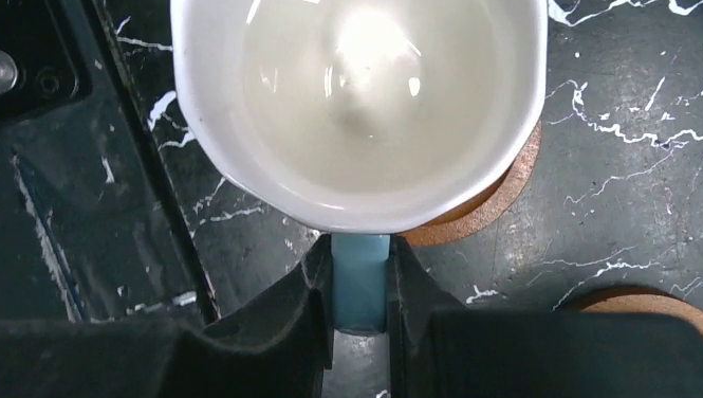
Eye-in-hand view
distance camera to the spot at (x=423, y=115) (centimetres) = 10
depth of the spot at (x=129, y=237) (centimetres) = 25
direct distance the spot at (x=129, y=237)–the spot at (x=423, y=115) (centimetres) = 20
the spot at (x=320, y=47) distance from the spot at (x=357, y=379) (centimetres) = 19
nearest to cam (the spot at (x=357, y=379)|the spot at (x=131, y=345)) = spot at (x=131, y=345)
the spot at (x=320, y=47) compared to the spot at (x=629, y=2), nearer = spot at (x=320, y=47)
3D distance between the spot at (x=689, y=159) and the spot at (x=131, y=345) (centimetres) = 25
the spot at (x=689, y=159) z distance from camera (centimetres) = 21
